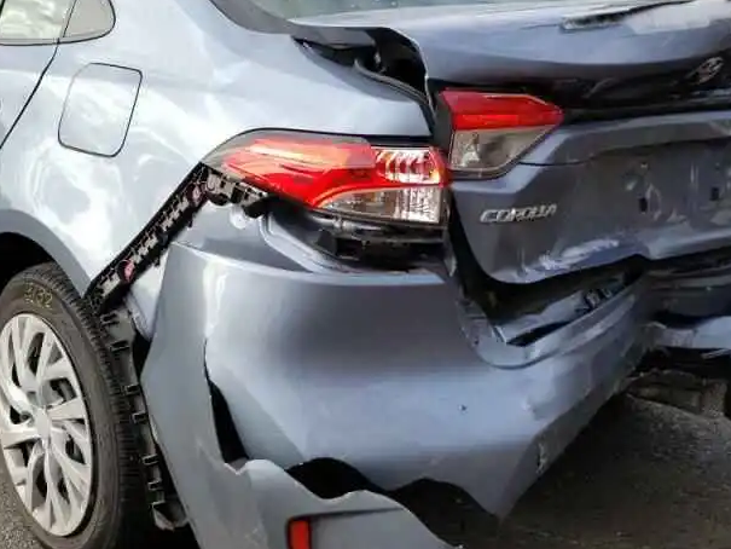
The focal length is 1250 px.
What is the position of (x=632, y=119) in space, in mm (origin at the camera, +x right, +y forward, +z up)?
(551, 2589, 321)

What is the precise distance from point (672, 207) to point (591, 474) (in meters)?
1.07

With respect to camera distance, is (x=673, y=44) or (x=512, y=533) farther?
(x=512, y=533)

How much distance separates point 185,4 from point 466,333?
962mm

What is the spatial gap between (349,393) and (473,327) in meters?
0.29

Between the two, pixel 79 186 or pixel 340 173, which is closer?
pixel 340 173

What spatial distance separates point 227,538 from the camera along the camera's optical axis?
2316 millimetres

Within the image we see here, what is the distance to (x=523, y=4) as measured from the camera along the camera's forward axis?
312 centimetres

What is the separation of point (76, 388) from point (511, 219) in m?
1.08

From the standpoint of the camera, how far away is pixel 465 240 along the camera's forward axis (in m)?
2.39

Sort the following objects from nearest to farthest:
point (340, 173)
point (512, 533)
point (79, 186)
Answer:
1. point (340, 173)
2. point (79, 186)
3. point (512, 533)

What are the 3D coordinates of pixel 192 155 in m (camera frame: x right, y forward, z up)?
(-0.34, 2.46, 0.24)

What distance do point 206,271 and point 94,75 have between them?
671 mm

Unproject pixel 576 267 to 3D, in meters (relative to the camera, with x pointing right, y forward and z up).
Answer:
(0.44, 2.58, 0.01)

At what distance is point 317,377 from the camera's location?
2288mm

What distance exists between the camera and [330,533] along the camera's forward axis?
219 cm

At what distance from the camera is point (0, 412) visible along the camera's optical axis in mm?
3120

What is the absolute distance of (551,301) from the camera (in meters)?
2.58

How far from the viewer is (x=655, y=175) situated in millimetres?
2712

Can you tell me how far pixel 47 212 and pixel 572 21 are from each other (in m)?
1.22

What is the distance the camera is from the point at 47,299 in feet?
9.36

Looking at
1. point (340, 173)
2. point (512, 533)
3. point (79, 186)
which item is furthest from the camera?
point (512, 533)

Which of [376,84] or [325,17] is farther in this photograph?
[325,17]
